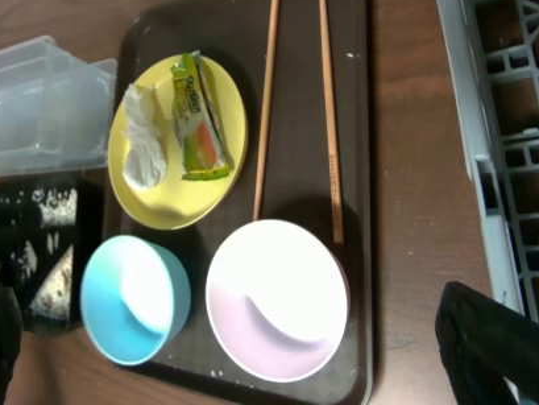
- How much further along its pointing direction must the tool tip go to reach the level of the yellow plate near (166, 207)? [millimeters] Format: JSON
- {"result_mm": 323}
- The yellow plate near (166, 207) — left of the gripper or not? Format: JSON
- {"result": true}
